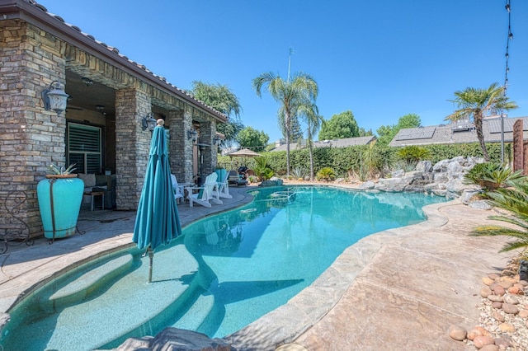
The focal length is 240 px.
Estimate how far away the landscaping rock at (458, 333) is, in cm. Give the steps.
Endpoints: (448, 333), (467, 333)
True size ≈ 14.4 cm
Apparent size = 467 - 448 = 19 px
Depth = focal length · true size / apparent size = 240 · 14.4 / 19 = 181.9 cm
